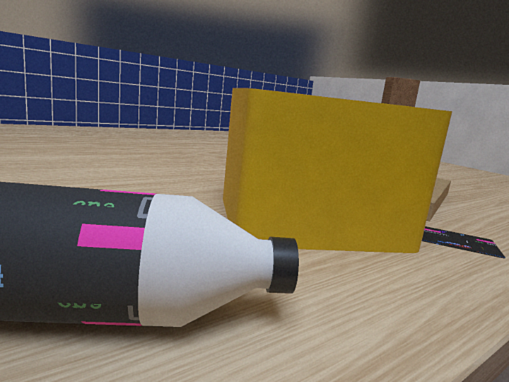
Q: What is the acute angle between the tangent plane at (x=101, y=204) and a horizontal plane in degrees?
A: 21 degrees
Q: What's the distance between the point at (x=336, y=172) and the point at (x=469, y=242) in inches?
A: 7.1 inches
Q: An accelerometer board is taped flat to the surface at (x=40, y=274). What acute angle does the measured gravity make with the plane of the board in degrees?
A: 11 degrees
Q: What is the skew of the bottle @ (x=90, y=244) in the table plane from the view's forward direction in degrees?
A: 83 degrees
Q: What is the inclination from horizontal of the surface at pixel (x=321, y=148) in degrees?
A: 90 degrees
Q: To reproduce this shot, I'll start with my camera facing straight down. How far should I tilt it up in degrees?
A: 75 degrees
